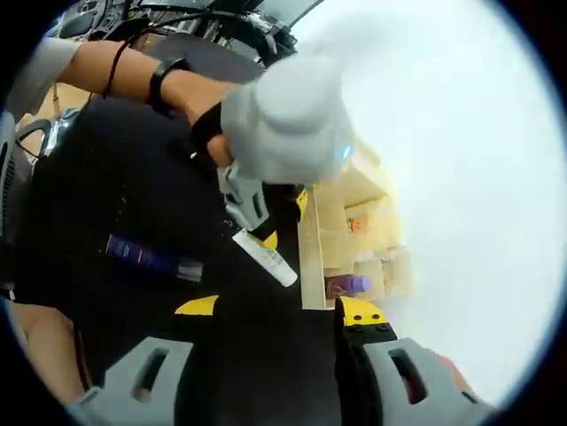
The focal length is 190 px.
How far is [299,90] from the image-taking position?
0.06 m

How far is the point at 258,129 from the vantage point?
8.3 cm

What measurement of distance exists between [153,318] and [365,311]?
0.22 meters

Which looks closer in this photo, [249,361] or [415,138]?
[249,361]

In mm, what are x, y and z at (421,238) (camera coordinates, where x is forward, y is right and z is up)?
(328, 310, -58)

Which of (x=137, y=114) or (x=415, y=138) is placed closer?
(x=137, y=114)

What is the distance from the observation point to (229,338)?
203mm

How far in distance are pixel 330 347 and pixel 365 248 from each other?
21.5 cm

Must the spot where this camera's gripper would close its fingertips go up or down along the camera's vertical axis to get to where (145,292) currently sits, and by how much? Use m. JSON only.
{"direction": "down", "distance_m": 0.038}

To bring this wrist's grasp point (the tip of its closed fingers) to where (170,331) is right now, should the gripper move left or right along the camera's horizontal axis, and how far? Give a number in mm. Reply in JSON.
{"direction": "left", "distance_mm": 60}

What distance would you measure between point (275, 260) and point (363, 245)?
18.4 cm

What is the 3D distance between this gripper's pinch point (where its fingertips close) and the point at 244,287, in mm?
146

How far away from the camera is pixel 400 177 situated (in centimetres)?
39.8

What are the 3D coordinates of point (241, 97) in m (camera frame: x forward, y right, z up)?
(0.085, -0.021, 0.061)

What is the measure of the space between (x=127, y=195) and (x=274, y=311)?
10.60 inches

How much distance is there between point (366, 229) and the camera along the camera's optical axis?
0.35 metres

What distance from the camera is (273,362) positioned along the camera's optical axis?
0.22 metres

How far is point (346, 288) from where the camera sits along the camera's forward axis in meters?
0.27

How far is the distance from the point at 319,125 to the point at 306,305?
0.30 meters

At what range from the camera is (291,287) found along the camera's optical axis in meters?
0.30

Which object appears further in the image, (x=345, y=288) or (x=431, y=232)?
(x=431, y=232)

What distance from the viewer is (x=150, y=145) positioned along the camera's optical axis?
22.4 centimetres

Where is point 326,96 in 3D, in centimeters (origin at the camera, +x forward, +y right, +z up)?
(6.1, 1.7, 4.4)

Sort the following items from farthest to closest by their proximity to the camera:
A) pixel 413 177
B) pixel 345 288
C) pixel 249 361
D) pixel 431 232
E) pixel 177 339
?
1. pixel 413 177
2. pixel 431 232
3. pixel 345 288
4. pixel 249 361
5. pixel 177 339

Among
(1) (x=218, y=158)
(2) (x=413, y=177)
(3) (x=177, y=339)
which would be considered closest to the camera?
(3) (x=177, y=339)

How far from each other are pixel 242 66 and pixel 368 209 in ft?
1.91

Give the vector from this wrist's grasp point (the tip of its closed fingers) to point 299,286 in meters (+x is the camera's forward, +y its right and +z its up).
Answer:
(0.184, 0.021, -0.074)
